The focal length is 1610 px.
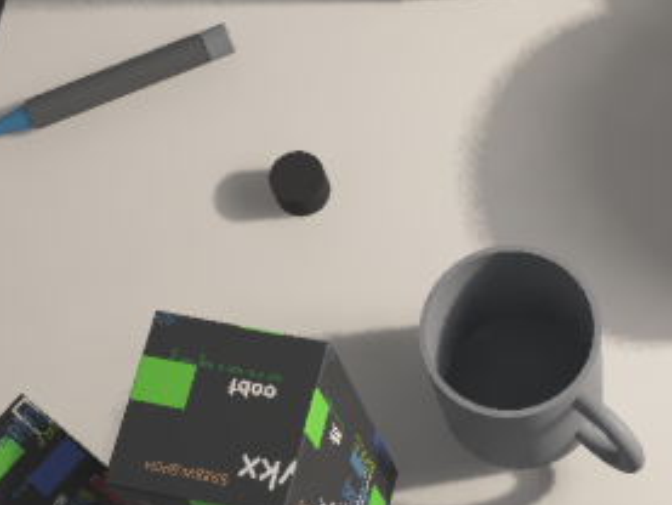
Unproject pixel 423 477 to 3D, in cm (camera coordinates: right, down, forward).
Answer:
(4.1, 10.6, 76.2)

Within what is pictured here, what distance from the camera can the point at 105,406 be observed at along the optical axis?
0.802 m

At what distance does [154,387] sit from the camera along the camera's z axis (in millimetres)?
595

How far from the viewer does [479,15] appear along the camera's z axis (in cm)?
85.1

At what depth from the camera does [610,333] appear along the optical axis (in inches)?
30.44

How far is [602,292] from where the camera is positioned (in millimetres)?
782

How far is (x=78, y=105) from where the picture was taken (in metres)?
0.855

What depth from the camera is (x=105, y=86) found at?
2.799 ft

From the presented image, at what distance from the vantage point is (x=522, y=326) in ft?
2.552

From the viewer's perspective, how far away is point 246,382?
0.590 m
